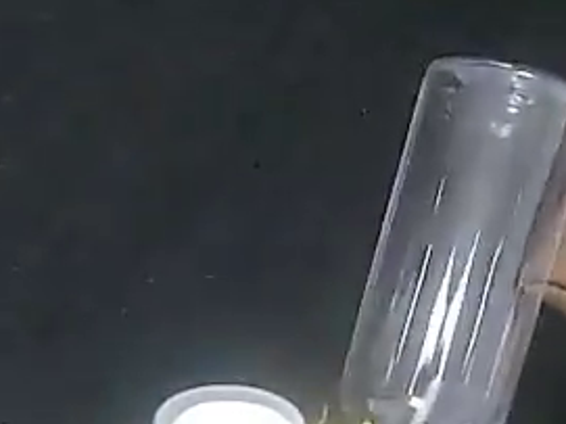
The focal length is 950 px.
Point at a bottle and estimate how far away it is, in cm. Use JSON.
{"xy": [496, 140], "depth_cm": 22.7}
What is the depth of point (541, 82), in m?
0.231
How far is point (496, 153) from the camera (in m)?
0.226
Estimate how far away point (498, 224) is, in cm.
22.4
